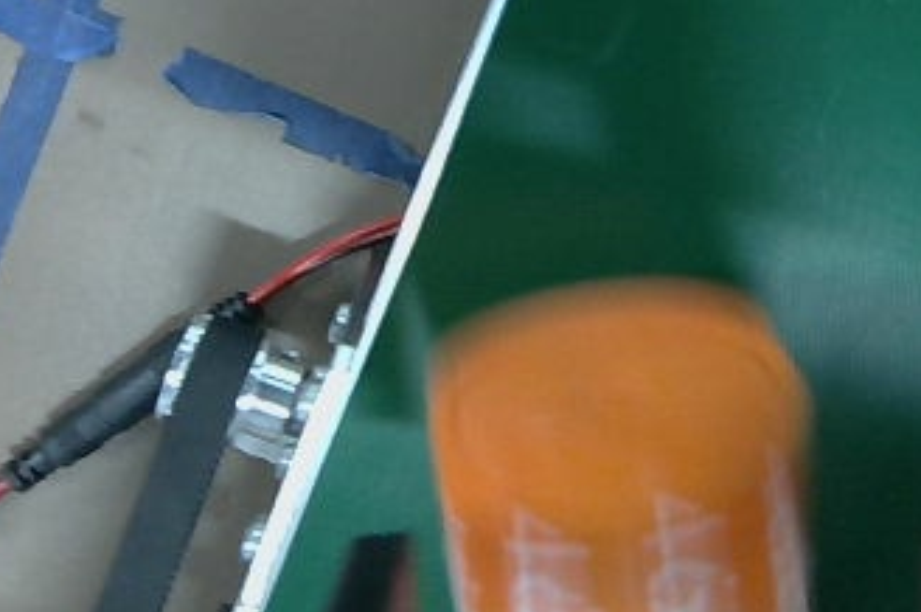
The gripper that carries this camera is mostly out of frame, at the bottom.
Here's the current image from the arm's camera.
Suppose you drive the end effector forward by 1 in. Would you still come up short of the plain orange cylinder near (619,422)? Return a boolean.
False
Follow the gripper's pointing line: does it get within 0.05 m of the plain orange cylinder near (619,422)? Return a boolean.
True
